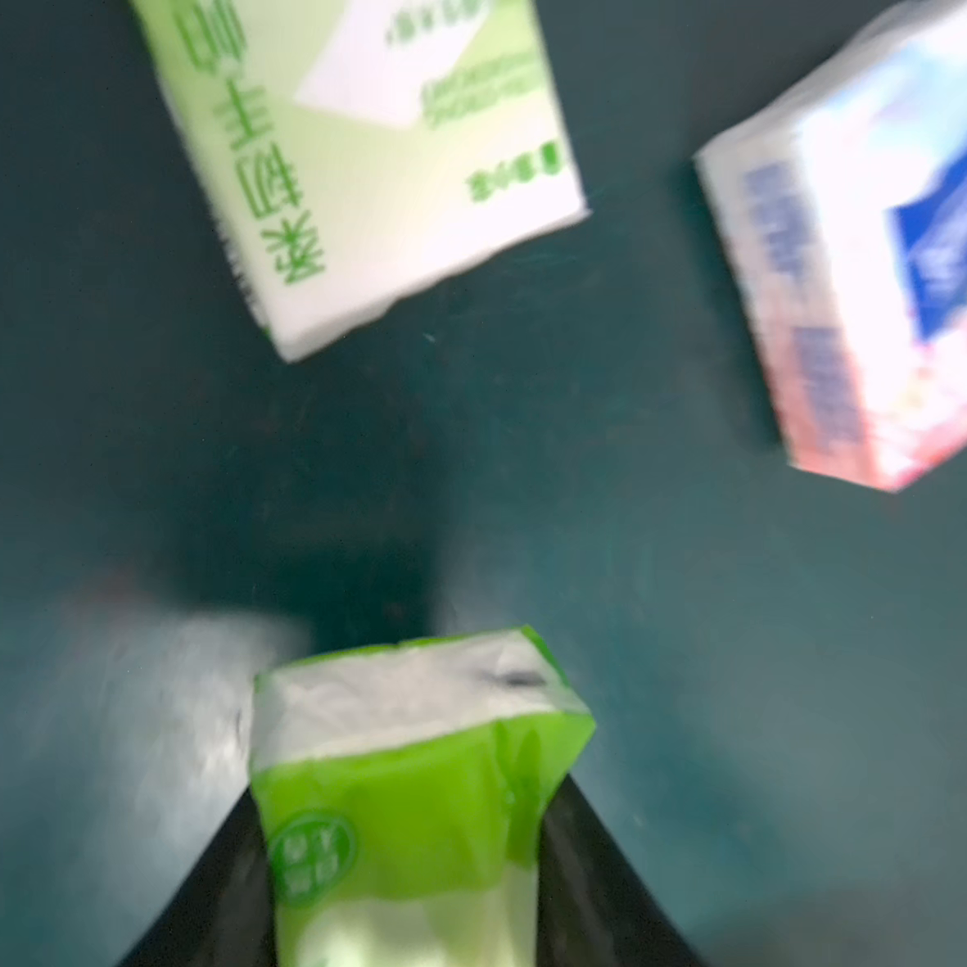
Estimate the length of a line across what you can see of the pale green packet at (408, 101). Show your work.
True size ≈ 5.2 cm
Edge pixels: (203, 185), (543, 47)
Size in the image = √((543 - 203)² + (185 - 47)²) = 367 px
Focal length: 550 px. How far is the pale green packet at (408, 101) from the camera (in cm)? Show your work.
Depth = focal length × true size / size in the image = 550 × 5.2 / 367 = 7.8 cm
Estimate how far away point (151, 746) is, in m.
0.12
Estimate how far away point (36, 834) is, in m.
0.11
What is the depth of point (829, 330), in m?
0.11
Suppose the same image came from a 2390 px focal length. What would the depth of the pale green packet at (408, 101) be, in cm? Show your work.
Depth = focal length × true size / size in the image = 2390 × 5.2 / 367 = 33.9 cm
